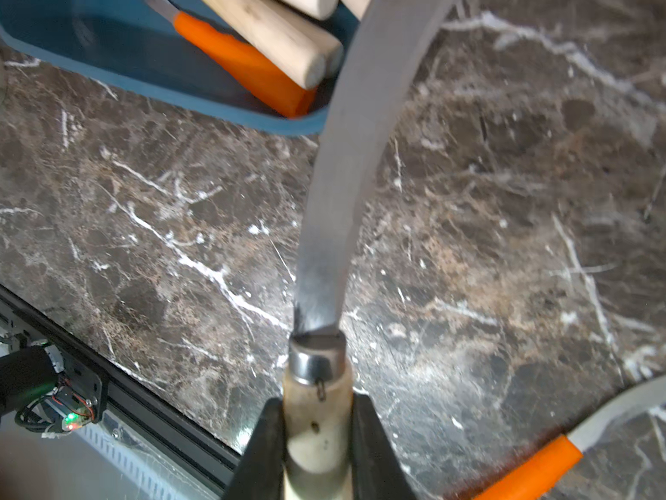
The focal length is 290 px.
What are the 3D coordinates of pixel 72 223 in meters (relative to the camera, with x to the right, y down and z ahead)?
(-0.319, -0.030, 0.336)

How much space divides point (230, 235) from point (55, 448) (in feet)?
1.461

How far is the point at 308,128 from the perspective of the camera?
5.99 inches

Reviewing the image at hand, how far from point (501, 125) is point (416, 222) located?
0.252 ft

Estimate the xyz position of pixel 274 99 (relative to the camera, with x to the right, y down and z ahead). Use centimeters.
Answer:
(-4.4, -10.3, 20.9)

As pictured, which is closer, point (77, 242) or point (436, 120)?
point (436, 120)

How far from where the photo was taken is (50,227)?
35.1 centimetres

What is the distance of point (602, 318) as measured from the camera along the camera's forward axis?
0.188m

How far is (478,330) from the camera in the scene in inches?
8.32

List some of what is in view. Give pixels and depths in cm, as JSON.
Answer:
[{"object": "dark teal storage box", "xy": [107, 39], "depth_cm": 27.2}]

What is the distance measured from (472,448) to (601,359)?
104mm

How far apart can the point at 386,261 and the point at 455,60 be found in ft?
0.439

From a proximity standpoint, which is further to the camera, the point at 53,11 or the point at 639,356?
the point at 53,11

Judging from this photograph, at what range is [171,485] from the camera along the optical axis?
13.11 inches

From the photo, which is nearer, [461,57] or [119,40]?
[461,57]

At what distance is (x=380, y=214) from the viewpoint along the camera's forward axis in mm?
221

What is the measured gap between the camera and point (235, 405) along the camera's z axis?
0.292 metres

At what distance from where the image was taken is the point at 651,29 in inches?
6.45
